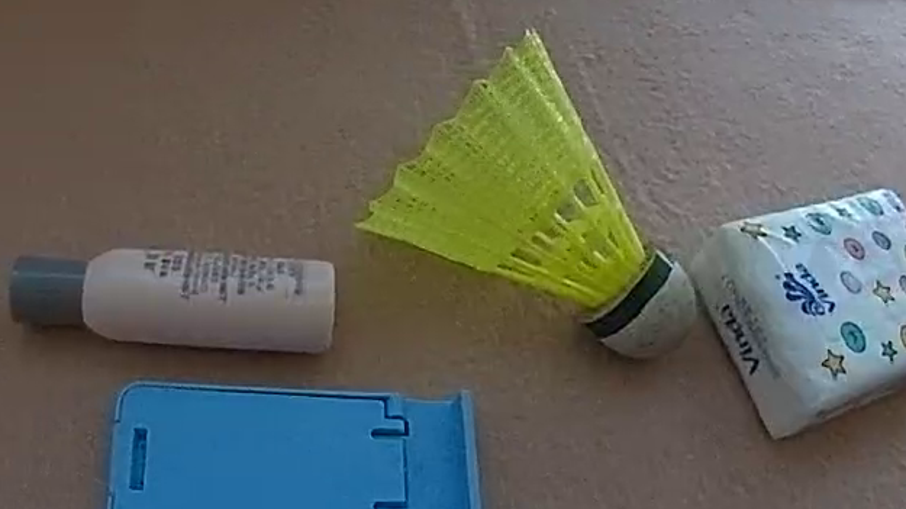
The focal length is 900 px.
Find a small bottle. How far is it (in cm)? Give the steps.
Pixel: (168, 298)
Edge pixels: (168, 343), (174, 249)
Size in the image = sqrt((174 - 168)^2 + (343 - 249)^2) = 94 px
Actual size ≈ 2.0 cm
Depth = focal length * actual size / size in the image = 900 * 2.0 / 94 = 19.1 cm
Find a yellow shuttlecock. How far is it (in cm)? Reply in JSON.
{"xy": [506, 193], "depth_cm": 18.8}
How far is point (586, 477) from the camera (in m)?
0.202
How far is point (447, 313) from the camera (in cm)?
21.5
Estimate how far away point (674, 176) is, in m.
0.253
